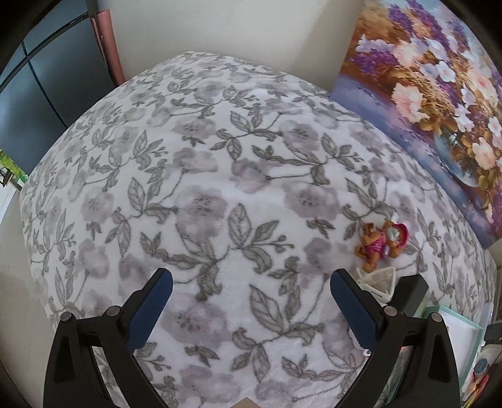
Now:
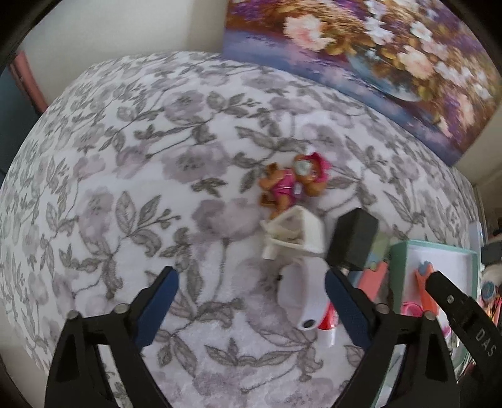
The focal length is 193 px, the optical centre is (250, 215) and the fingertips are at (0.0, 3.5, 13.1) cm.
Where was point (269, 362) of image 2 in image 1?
[324, 377]
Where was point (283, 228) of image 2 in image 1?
[371, 279]
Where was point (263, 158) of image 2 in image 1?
[362, 215]
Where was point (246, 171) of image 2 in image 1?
[350, 223]
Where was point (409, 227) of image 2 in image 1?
[441, 295]
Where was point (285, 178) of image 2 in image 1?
[379, 239]
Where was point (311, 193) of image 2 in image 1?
[392, 255]
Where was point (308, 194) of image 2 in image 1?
[389, 255]
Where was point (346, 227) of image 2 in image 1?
[408, 287]
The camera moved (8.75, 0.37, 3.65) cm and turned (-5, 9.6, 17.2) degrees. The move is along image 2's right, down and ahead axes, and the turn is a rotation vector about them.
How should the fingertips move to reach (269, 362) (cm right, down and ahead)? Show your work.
Same point in image 1: (324, 377)
Lens distortion: too large to triangulate
Depth by eye: about 14.2 cm
Right of the camera: about 1.8 cm
Down from the camera: about 13.7 cm
From the fingertips = (right, down, depth) - fingertips = (1.8, 13.7, 14.2) - (0.0, 3.5, 13.1) = (1.8, 10.2, 1.1) cm
Between the fingers? no
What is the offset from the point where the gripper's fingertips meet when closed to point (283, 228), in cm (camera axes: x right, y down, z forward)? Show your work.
Same point in image 1: (371, 279)
Lens distortion: too large to triangulate
Depth by eye: about 15.0 cm
Right of the camera = (x - centre x) * depth / focal length = (283 - 250) * 15.0 / 193 = 2.6 cm
Down from the camera = (y - centre y) * depth / focal length = (228 - 215) * 15.0 / 193 = 1.0 cm
From the fingertips = (right, down, depth) - fingertips = (2.6, 1.0, 15.0) - (0.0, 3.5, 13.1) = (2.6, -2.5, 1.9) cm
Between the fingers? no
